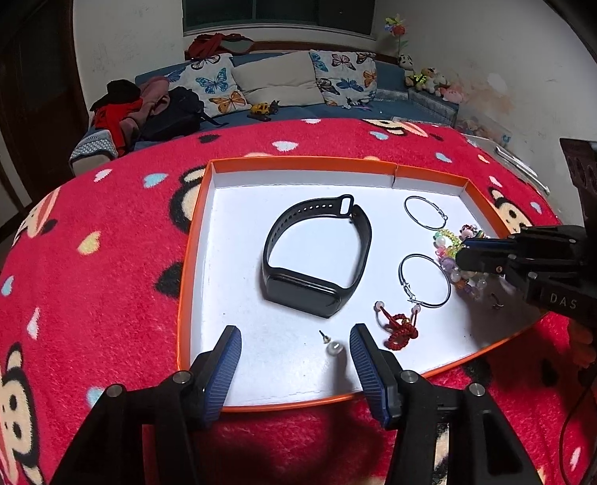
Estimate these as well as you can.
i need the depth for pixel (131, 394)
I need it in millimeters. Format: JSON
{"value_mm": 59}
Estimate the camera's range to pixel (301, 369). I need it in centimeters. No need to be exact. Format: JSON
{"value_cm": 12}
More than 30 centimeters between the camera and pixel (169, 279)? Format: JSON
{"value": false}
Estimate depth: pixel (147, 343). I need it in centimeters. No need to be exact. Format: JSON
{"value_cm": 12}
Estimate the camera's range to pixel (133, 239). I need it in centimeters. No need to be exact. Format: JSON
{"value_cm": 18}
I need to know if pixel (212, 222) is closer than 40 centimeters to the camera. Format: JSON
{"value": true}
